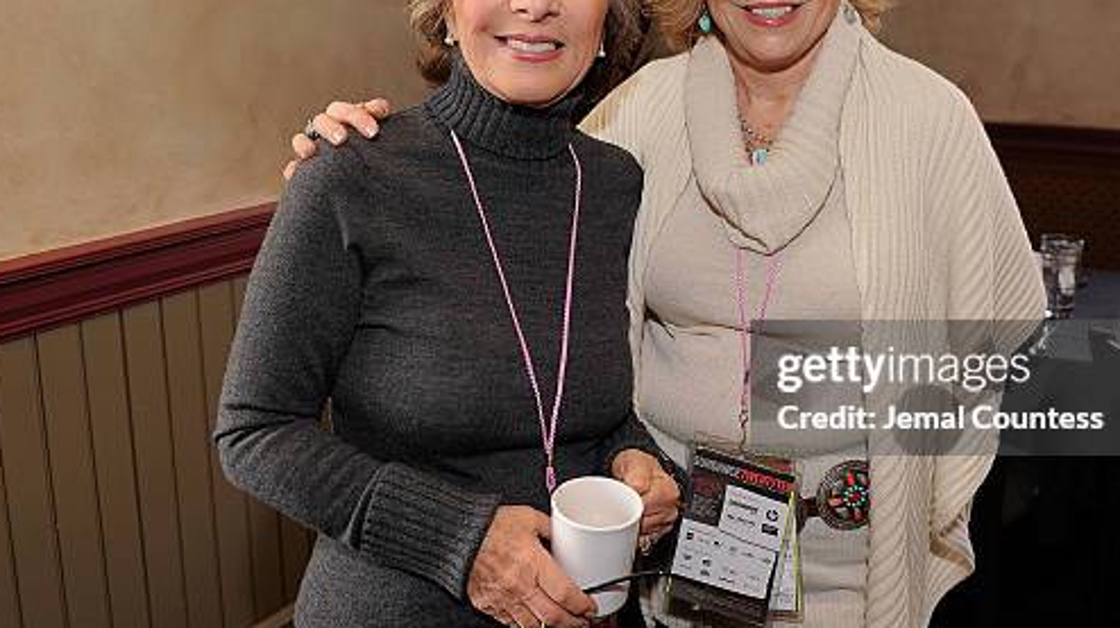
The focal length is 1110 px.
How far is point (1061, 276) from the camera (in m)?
2.980
